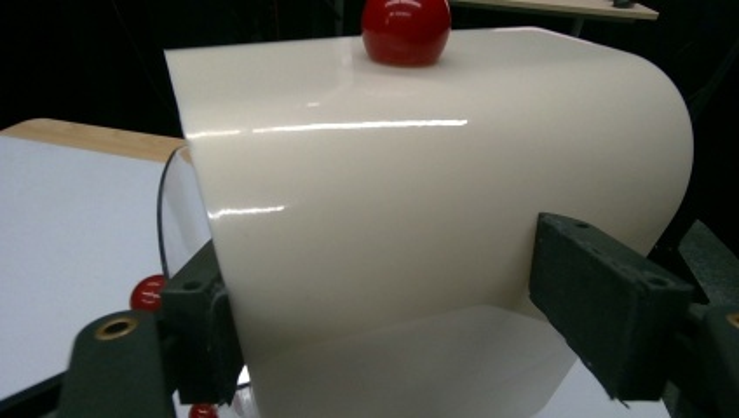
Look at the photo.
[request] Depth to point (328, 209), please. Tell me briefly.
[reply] The distance from the camera to point (328, 209) is 7.5 cm.
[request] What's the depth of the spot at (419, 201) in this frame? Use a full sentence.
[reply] The camera sees the spot at (419, 201) at a depth of 7.9 cm.
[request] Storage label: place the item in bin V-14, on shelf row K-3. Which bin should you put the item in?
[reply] Bin V-14
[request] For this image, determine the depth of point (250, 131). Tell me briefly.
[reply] Measured from the camera, point (250, 131) is 7.5 cm away.
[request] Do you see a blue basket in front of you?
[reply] No, there isn't one.
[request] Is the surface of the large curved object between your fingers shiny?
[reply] Yes, it's shiny.
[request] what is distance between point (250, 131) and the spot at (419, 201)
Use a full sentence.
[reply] The 3D distance between point (250, 131) and the spot at (419, 201) comes to 3.7 cm.
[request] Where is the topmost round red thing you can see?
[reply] It is on top of the glossy cream-coloured curved object.
